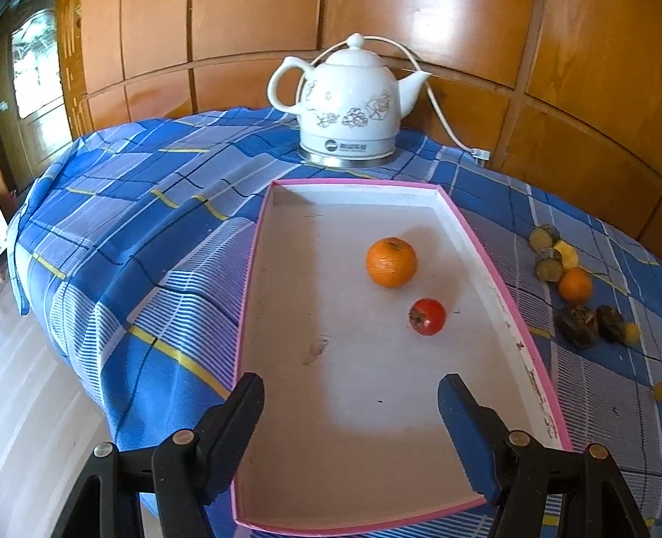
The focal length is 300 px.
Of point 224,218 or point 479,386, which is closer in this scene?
point 479,386

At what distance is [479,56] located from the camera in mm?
376

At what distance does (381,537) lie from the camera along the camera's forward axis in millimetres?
111

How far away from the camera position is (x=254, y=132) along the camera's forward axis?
47.4 centimetres

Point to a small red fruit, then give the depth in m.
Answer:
(428, 317), 0.187 m

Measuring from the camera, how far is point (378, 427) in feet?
0.505

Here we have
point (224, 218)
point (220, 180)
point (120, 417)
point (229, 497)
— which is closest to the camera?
point (229, 497)

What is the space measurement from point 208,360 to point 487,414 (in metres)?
0.157

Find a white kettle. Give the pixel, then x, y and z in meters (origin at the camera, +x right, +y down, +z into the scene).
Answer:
[348,105], at (0.019, -0.216, 0.349)

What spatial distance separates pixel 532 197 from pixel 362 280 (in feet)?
1.264

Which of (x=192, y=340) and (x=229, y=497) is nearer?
(x=229, y=497)

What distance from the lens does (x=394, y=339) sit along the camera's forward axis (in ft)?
0.657

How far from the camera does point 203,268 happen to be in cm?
22.7

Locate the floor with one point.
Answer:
[13,420]

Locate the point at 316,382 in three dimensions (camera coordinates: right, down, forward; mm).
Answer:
(-9, 70, 175)

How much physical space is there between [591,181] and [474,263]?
0.447 metres

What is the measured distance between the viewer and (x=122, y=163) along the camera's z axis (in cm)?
47.9

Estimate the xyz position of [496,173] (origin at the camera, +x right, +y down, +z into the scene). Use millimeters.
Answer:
(294, -181, 462)

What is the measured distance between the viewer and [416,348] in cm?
19.5

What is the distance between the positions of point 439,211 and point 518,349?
0.183 meters

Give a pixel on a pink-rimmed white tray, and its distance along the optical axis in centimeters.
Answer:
(255, 272), 21.8 centimeters
